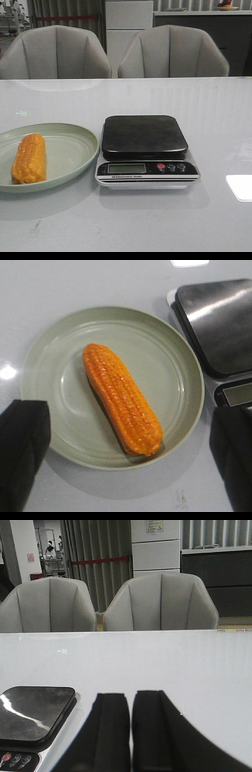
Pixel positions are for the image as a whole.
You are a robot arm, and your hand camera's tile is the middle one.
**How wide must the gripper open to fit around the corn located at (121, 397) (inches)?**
1.6

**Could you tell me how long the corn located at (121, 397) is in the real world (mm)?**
134

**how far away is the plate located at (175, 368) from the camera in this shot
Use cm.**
35.9

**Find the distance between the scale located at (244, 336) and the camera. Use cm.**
36.9

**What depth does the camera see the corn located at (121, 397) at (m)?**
0.289

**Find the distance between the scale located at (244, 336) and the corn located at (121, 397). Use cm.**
18.3

